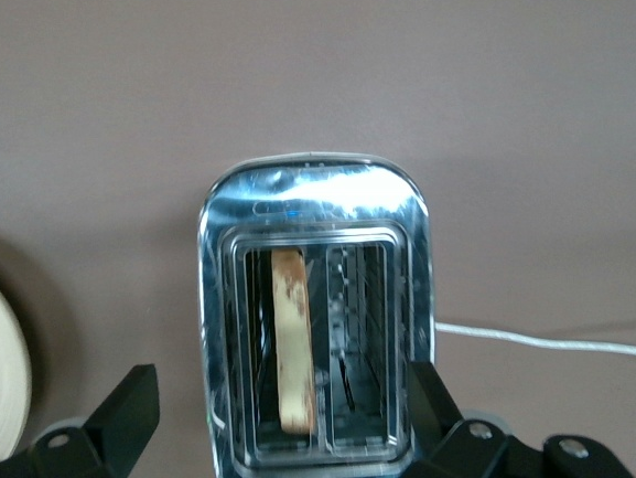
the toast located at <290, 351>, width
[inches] 0.9 in
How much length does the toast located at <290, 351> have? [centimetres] 12.4 cm
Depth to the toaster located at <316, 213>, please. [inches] 10.5 in
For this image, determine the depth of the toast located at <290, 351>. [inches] 10.8 in
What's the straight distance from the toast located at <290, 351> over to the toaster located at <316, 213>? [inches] 3.6 in
